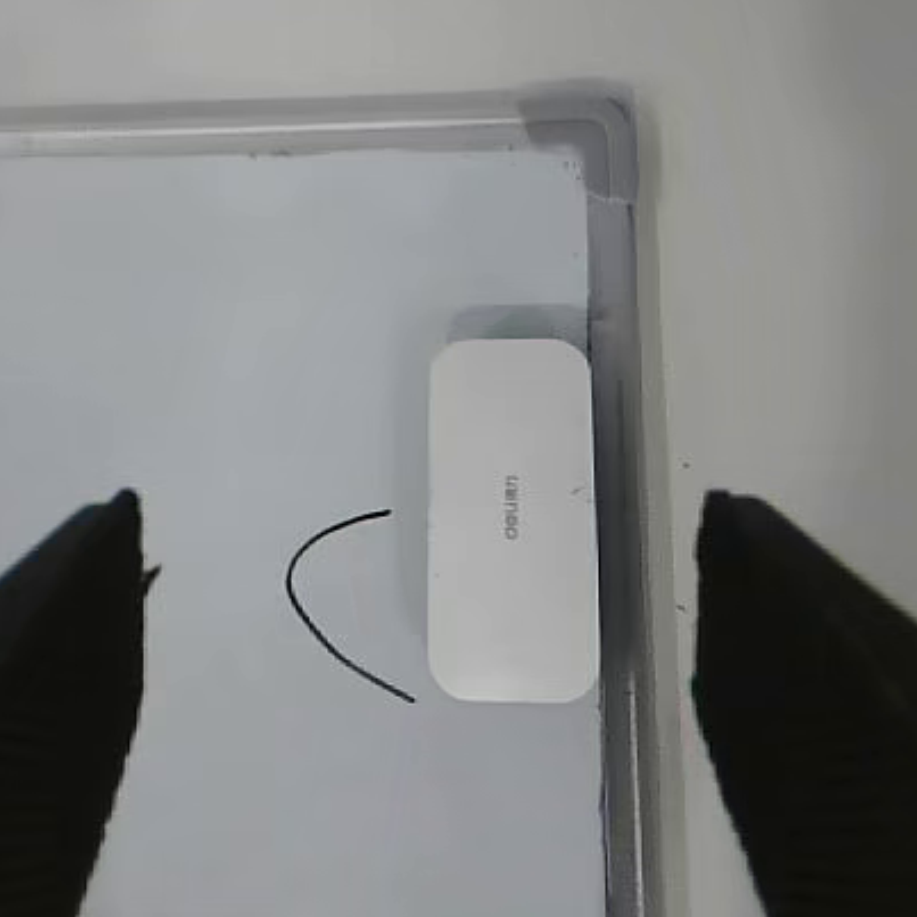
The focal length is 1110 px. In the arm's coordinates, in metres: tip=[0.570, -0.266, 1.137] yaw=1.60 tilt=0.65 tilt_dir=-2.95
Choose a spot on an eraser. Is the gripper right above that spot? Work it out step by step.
Eraser: pixel (510, 519)
Where the gripper would land: (499, 578)
Offset right in the image ≈ 0.005 m
Offset up in the image ≈ 0.021 m
Image right, in the arm's axes = (cos(yaw), sin(yaw)) = (cos(1.60), sin(1.60)) = (-0.029, 1.000)
Image up, in the arm's axes = (-sin(yaw), cos(yaw)) = (-1.000, -0.029)
Move = offset right × image right + offset up × image up = 0.005 × (-0.029, 1.000) + 0.021 × (-1.000, -0.029) = (-0.021, 0.004) m
Target = tip + move = (0.570, -0.266) + (-0.021, 0.004) = (0.549, -0.262) m
Distance to move = √((-0.021)² + 0.004²) = 0.021 m
Lined up (within 0.02 m)? 0.021 ≥ 0.02, so no
